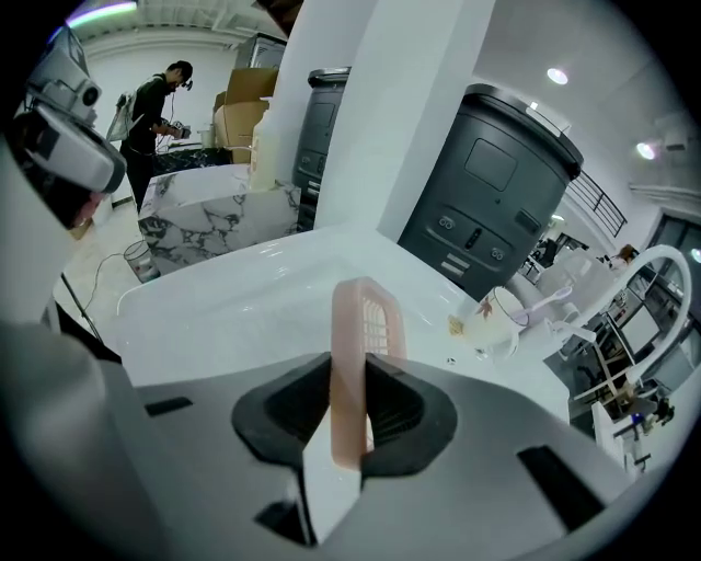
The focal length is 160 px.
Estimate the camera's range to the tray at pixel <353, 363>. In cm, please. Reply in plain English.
Measured from the camera, the tray at pixel <353, 363> is 9.7 cm away.
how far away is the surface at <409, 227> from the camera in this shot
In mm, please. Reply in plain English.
From where the picture was taken, the surface at <409, 227> is about 603 mm away.
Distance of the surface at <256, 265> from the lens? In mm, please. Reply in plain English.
In camera coordinates, the surface at <256, 265> has a depth of 228 mm.
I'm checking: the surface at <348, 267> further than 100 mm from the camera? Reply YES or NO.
YES.
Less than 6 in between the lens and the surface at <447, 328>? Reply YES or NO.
NO.
